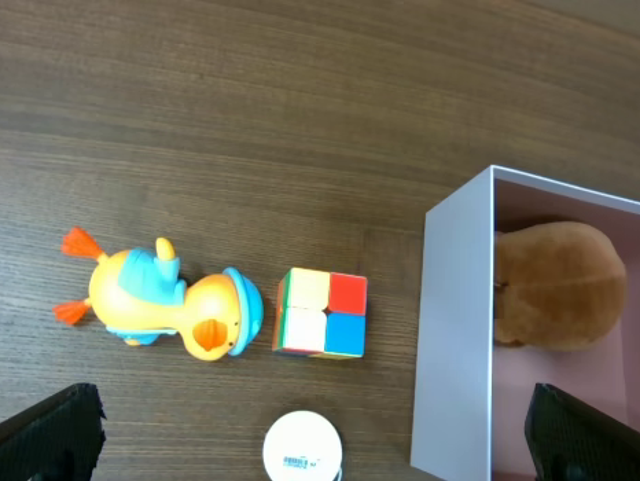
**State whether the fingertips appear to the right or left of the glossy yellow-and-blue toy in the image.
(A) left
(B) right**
(B) right

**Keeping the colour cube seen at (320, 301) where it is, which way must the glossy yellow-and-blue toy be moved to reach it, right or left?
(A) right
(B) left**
(A) right

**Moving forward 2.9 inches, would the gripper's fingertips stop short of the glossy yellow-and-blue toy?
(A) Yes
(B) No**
(A) Yes

